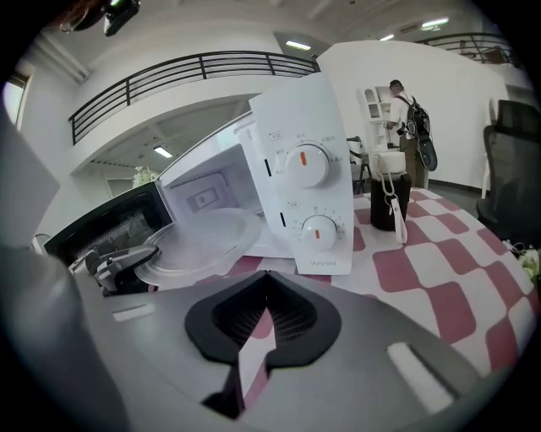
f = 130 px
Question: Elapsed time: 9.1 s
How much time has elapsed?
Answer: The elapsed time is 9.1 s.

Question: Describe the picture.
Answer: A gripper faces an open white microwave on a table with a checkered cloth, while a person with a backpack stands in the background of a large white room.

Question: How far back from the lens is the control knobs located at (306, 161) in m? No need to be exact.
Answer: 0.10

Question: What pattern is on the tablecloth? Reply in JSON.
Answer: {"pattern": "checkered"}

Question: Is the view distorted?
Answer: Yes, it has a curved wide-angle distortion with dark corners.

